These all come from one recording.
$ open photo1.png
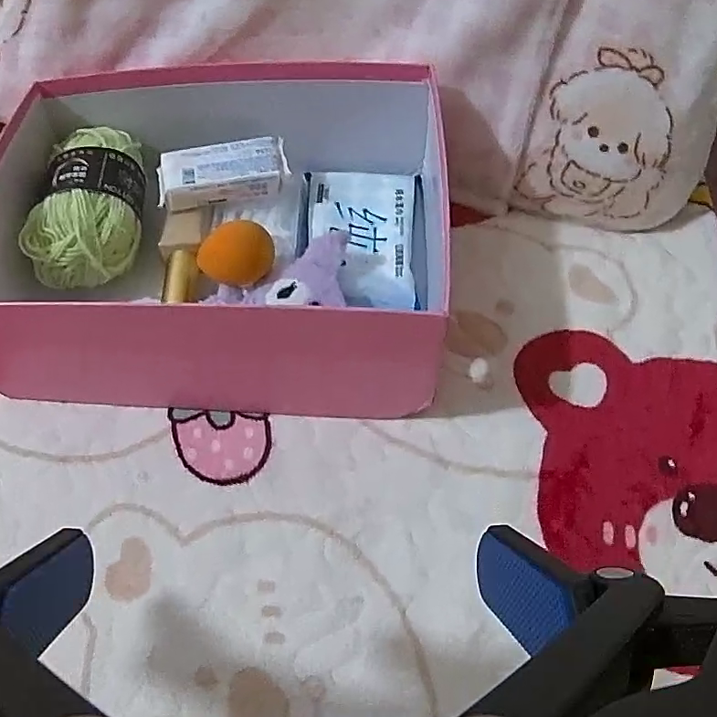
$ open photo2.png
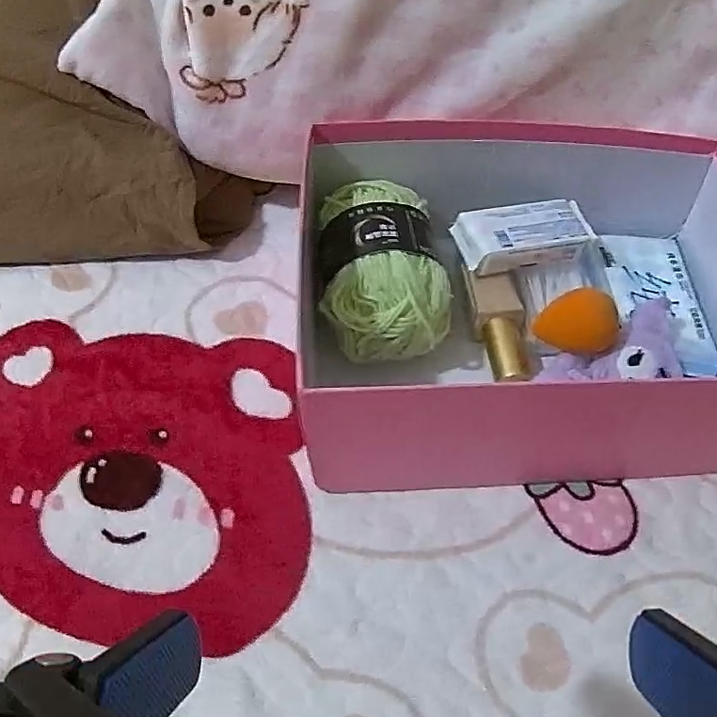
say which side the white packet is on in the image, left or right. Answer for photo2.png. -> Right.
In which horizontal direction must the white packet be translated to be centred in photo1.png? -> Right.
